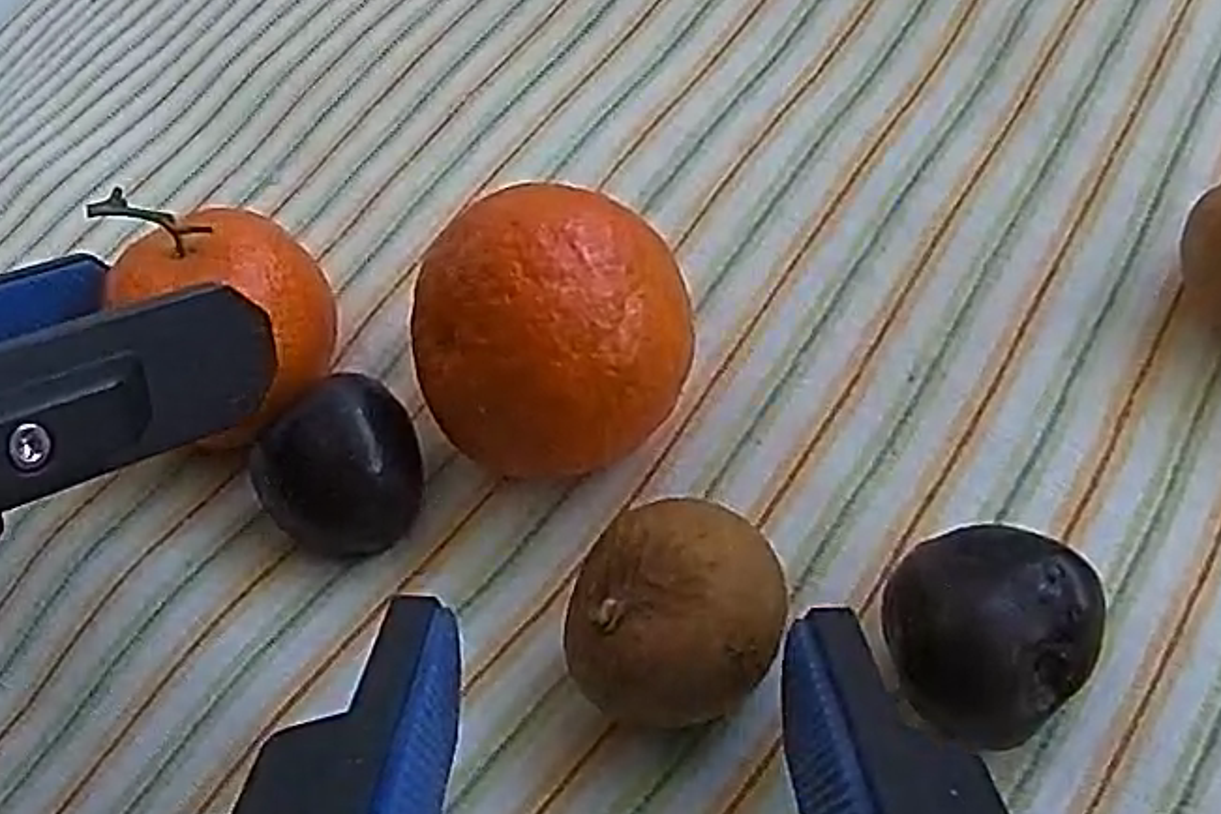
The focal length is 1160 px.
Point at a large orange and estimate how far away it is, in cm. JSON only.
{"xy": [554, 316], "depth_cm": 14.1}
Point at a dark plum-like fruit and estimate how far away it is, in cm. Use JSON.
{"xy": [991, 612], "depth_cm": 11.5}
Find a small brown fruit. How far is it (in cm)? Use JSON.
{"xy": [678, 612], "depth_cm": 12.3}
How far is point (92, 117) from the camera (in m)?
0.241
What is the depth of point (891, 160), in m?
0.180
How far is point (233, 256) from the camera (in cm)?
16.2
